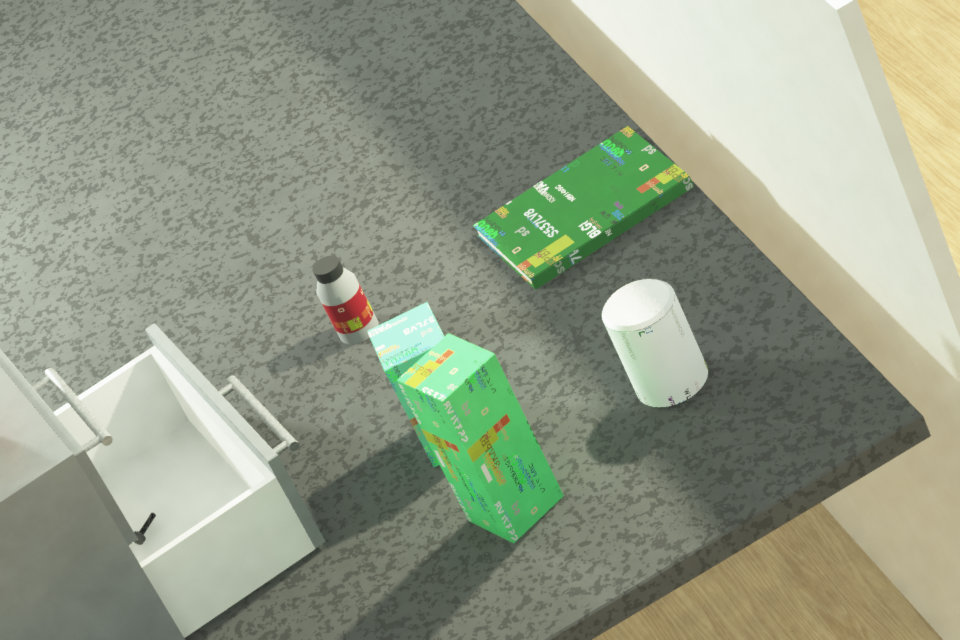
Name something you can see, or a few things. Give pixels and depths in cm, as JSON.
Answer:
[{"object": "book", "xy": [582, 207], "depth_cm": 358.9}, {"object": "bottle", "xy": [343, 300], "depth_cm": 354.6}]

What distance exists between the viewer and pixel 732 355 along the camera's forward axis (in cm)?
333.8

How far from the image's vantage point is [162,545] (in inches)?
135.02

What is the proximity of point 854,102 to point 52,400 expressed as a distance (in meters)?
1.090

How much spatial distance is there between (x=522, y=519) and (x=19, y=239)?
97.8 centimetres

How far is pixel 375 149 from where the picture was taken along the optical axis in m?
3.846

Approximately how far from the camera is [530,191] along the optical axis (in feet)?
11.962

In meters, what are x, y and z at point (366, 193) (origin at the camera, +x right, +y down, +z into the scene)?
(-0.126, -0.141, 3.786)

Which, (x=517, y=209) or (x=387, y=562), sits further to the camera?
(x=517, y=209)

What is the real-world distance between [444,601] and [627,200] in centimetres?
55.8

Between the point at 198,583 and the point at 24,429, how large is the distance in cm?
23.3

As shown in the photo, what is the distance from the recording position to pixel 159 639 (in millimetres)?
3286

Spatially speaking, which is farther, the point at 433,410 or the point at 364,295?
the point at 364,295

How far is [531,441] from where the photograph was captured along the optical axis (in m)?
3.223

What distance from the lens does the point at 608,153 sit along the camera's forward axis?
11.962 ft

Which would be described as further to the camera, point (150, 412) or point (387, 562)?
point (150, 412)

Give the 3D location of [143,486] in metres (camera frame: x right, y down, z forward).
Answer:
(-0.348, 0.172, 3.516)

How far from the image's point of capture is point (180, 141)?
13.162ft
